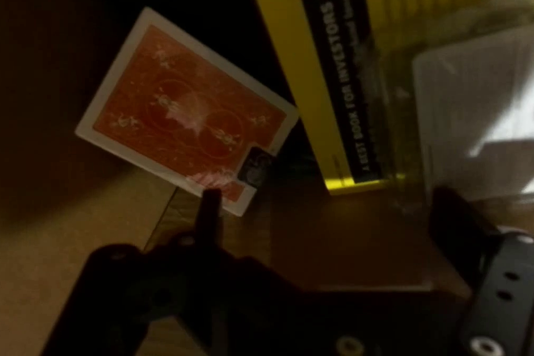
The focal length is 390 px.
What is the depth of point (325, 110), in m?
0.153
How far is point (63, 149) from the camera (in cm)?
18.0
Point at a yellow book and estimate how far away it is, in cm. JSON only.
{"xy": [321, 109], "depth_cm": 15.3}
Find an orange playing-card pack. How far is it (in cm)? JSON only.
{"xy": [185, 109], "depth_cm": 18.5}
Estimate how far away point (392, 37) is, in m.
0.129
